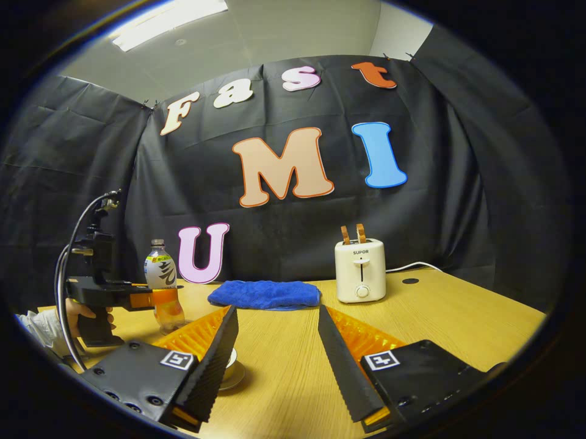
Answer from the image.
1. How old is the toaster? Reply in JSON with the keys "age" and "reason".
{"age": null, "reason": "The toaster's age can't be told from the photo."}
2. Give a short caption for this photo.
Robot grippers at a table with a toaster
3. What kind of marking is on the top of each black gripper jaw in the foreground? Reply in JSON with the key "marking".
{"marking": "a square black-and-white fiducial marker"}
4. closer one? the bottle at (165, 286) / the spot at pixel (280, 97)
bottle at (165, 286)
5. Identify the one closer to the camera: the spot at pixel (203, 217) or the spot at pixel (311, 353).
spot at pixel (311, 353)
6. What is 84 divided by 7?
12
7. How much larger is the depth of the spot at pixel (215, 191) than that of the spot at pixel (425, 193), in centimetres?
21.3
